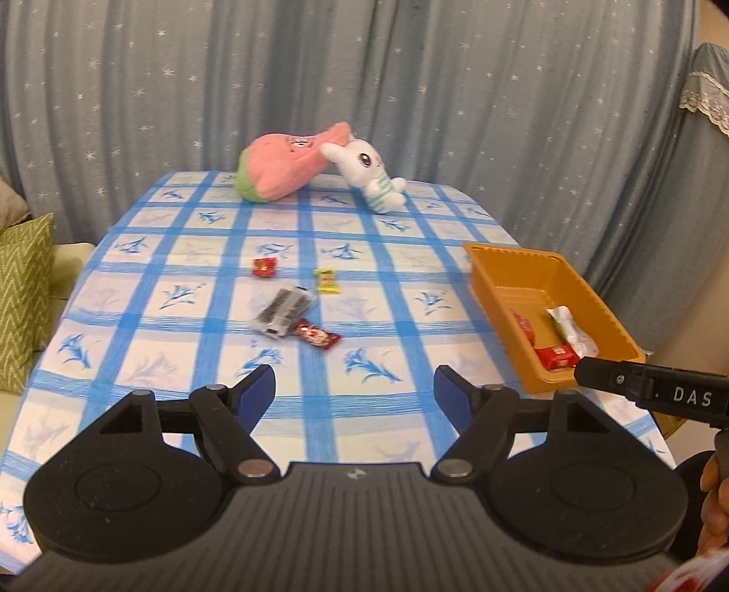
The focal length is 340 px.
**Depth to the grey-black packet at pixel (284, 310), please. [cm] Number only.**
38.8

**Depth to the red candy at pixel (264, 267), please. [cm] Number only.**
46.0

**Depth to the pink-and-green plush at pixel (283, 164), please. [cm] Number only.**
58.7

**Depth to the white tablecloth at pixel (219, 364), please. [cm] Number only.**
33.5

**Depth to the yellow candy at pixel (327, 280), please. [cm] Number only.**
47.0

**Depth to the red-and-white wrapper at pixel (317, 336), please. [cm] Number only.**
37.6

